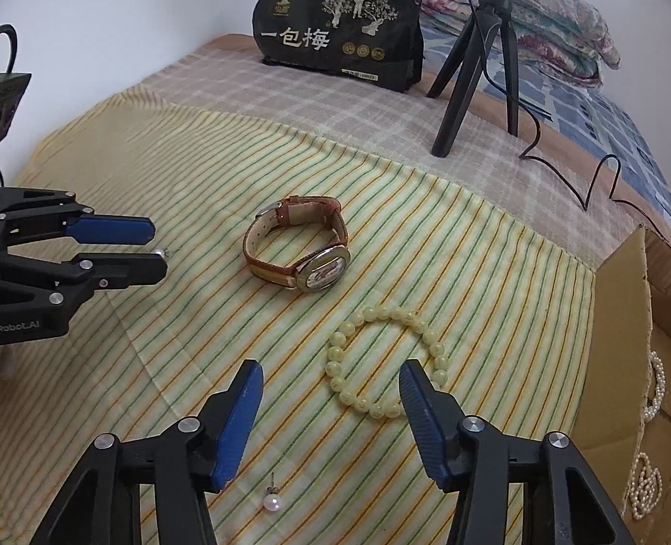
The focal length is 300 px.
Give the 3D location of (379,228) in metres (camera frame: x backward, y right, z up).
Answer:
(-0.187, 0.027, 0.027)

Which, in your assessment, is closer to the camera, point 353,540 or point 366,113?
point 353,540

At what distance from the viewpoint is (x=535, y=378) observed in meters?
0.14

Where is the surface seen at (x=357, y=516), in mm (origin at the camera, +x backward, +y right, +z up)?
(-102, 10, -107)

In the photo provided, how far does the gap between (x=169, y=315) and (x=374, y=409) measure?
0.394 feet

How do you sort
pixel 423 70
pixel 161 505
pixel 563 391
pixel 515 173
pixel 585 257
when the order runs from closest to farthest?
pixel 161 505 < pixel 563 391 < pixel 585 257 < pixel 515 173 < pixel 423 70

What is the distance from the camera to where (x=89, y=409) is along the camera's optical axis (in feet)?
0.38

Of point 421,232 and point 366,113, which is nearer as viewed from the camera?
point 421,232

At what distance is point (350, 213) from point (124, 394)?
0.571 feet

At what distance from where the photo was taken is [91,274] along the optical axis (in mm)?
109

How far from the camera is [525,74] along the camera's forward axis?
1.763 feet

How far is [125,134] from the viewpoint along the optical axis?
0.26m

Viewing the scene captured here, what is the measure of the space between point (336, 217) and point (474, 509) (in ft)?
0.50

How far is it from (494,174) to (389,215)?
12.3cm

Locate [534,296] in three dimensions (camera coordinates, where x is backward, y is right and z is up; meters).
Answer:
(-0.164, 0.127, -0.014)

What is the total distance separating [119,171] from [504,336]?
1.098 feet

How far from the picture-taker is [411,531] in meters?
0.10

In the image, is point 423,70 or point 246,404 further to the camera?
point 423,70

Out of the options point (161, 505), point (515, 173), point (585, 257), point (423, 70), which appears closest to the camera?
point (161, 505)

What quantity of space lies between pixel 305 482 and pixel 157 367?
9.5 centimetres

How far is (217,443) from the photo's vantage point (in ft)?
0.21

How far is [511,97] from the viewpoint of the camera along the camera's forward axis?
24.6 centimetres

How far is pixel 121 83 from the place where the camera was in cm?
33.7
